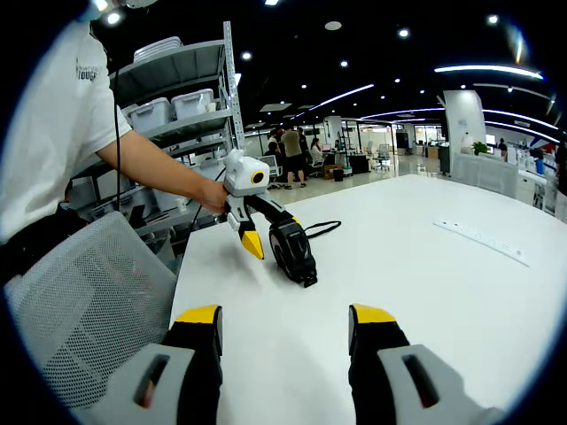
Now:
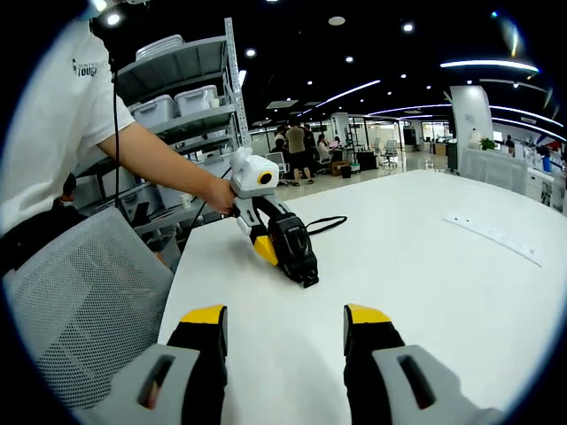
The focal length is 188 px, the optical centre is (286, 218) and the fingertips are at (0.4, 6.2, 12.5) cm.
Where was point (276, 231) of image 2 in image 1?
[279, 236]
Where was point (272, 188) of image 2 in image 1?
[263, 187]
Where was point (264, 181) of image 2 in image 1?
[256, 180]
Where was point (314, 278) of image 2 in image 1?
[313, 279]
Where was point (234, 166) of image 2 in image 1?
[228, 166]
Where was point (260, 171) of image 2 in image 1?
[252, 170]
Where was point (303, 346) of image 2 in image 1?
[300, 347]
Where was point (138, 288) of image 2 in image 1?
[142, 291]
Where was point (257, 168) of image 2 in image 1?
[250, 168]
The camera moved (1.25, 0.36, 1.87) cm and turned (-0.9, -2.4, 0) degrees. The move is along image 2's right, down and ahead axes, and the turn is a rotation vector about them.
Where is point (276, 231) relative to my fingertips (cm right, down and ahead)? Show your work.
In image 1: (279, 236)
Lens distortion: too large to triangulate
Estimated depth ≈ 25.7 cm
Right of the camera = (x - centre x) * depth / focal length = (276 - 286) * 25.7 / 188 = -1.4 cm
Down from the camera = (y - centre y) * depth / focal length = (231 - 218) * 25.7 / 188 = 1.8 cm
From the fingertips = (right, down, depth) - fingertips = (-1.4, 1.8, 25.7) - (0.4, 6.2, 12.5) = (-1.8, -4.4, 13.2) cm
If I closed now, would that point be between the fingertips? no
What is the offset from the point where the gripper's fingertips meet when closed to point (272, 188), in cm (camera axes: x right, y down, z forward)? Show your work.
In image 1: (263, 187)
Lens distortion: small
Corrected for the turn = (263, 187) rotated by (0.9, 2.4, 0) degrees = (271, 184)
Parallax in y = 184 - 188 = -4 px, too small to triangulate
Estimated depth ≈ 33.5 cm
Right of the camera ≈ -2.6 cm
Down from the camera ≈ -5.5 cm
From the fingertips = (right, down, depth) - fingertips = (-2.6, -5.5, 33.5) - (0.4, 6.2, 12.5) = (-3.0, -11.7, 21.0) cm
If I closed now, would that point be between the fingertips? no
